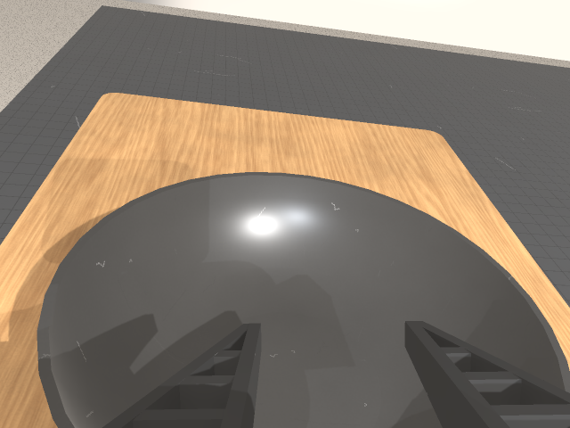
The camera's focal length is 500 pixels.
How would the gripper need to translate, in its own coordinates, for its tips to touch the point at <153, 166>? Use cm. left 9.7 cm, then up 3.0 cm, then forward 19.6 cm
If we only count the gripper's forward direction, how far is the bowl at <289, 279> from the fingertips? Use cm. roughly 10.6 cm
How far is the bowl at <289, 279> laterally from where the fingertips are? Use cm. left 1.1 cm
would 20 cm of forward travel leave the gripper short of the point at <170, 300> no
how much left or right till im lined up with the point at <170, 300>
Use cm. left 5.9 cm
